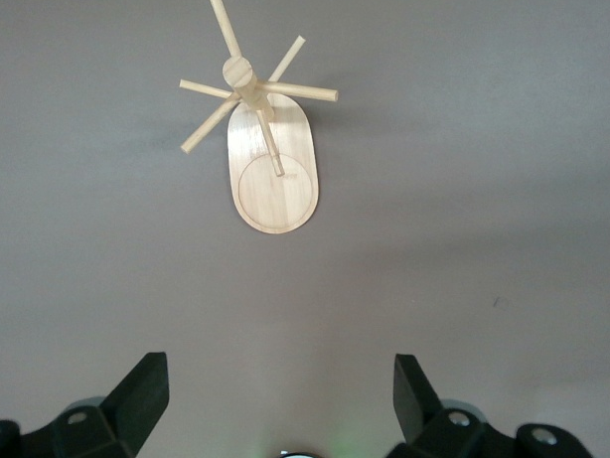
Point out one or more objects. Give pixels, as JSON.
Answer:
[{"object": "rack", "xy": [272, 179]}]

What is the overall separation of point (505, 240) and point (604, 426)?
0.413 m

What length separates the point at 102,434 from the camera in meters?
0.096

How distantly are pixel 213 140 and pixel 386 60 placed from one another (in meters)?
0.298

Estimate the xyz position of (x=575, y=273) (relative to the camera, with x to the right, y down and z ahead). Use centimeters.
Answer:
(46.6, 7.7, 65.7)

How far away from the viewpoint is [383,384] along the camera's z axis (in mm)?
688

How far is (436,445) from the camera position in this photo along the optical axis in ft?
0.302

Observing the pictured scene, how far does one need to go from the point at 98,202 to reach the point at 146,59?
0.238m

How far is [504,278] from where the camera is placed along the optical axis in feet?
2.152

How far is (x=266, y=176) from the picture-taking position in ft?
2.005

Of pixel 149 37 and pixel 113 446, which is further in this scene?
pixel 149 37

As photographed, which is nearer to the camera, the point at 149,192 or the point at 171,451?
the point at 149,192

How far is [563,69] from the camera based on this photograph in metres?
0.601

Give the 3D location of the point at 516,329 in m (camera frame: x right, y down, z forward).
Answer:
(0.372, 0.177, 0.672)

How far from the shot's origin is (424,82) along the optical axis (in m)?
0.600

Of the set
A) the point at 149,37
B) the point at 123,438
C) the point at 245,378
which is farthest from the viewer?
the point at 245,378

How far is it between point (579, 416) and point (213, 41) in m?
0.913

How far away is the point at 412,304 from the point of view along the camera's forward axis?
2.170 ft
